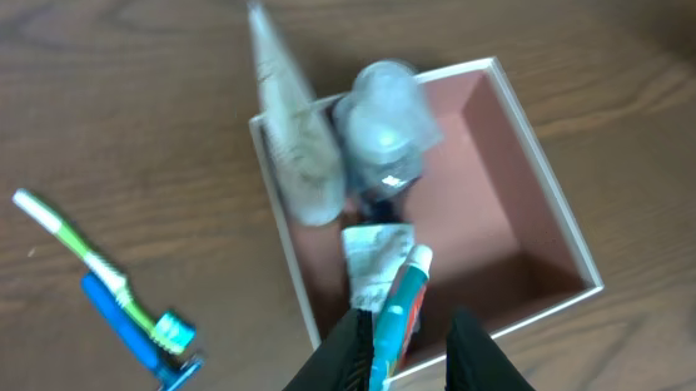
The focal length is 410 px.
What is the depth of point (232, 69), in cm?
38.7
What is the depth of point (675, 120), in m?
0.44
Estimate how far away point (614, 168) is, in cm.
41.0
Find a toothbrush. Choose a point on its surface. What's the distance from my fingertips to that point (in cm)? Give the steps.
Where the fingertips would meet: at (396, 328), depth ~ 9.5 cm
Toothbrush: at (169, 332), depth ~ 30.5 cm
Forward = object depth - fingertip depth = 30.5 - 9.5 = 21.0 cm
Right of the fingertips ~ -17.4 cm
Down from the fingertips ~ 7.9 cm
Straight-line distance = sqrt(forward**2 + right**2 + down**2) = sqrt(21.0**2 + (-17.4)**2 + 7.9**2) = 28.4 cm
